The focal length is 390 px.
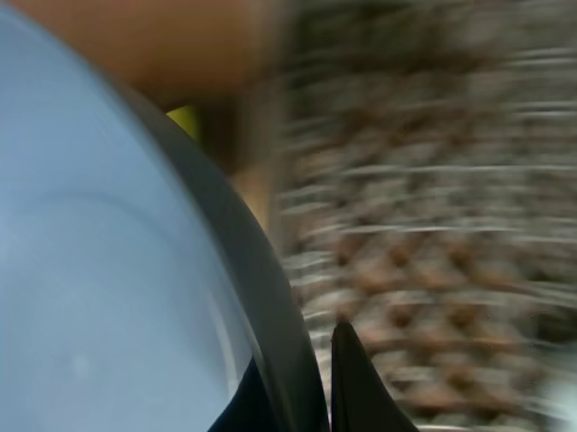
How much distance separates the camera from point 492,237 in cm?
34.2

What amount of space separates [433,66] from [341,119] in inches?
4.02

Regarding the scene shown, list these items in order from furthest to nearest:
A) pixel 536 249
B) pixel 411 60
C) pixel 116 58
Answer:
pixel 116 58 → pixel 411 60 → pixel 536 249

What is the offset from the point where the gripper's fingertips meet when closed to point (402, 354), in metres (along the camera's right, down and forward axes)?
(0.097, 0.092, 0.254)

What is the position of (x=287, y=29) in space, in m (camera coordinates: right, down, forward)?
(0.000, -0.191, 0.397)

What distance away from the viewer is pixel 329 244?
36.4 cm

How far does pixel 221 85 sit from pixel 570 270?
1.229 feet

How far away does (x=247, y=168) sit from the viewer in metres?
0.385

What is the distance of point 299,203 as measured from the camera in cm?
37.1

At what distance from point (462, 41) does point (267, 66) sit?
19.2cm

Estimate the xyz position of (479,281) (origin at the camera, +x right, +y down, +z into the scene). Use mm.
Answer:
(173, 60, 343)

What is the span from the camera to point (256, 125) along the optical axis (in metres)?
0.389

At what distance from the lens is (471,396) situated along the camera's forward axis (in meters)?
0.333

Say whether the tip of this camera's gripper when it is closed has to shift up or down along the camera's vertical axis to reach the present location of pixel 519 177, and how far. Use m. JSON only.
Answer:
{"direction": "up", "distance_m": 0.070}

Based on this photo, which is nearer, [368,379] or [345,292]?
[368,379]

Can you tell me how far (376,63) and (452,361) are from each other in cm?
29.1

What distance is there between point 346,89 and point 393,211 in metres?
0.129

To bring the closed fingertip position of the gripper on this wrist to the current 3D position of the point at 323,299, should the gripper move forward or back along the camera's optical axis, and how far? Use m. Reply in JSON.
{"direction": "forward", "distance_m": 0.269}

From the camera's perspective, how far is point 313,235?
1.204 feet

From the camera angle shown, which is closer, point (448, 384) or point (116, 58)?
point (448, 384)

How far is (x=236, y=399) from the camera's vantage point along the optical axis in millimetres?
67

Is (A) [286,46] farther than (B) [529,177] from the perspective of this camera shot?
Yes

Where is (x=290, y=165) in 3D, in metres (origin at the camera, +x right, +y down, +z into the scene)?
(0.002, -0.049, 0.378)

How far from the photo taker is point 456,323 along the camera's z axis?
1.129ft

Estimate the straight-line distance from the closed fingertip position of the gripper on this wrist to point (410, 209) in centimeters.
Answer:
28.4

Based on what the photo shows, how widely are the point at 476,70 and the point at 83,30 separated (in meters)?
0.407

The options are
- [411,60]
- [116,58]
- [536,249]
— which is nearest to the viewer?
[536,249]
